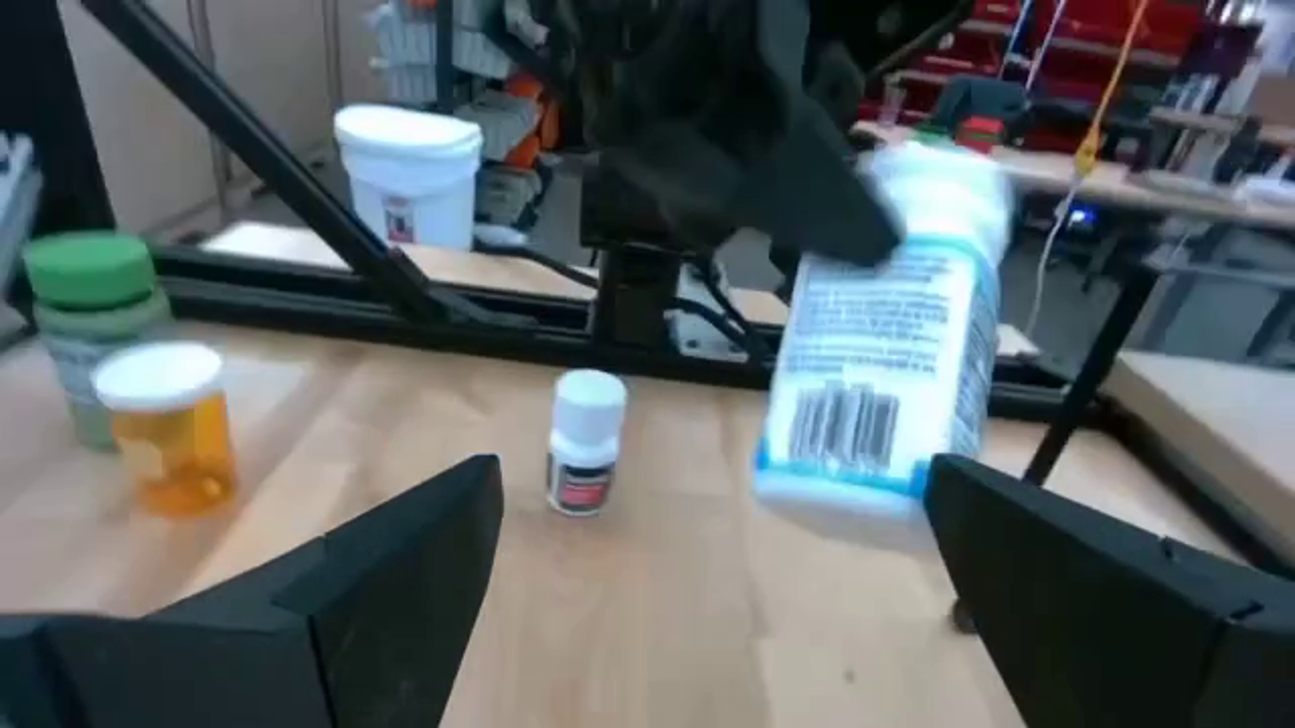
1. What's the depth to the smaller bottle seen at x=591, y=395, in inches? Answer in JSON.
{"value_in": 11.8}
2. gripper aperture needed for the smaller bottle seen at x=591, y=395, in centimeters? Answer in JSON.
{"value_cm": 3.2}
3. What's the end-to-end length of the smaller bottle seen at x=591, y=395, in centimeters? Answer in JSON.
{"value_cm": 7.2}
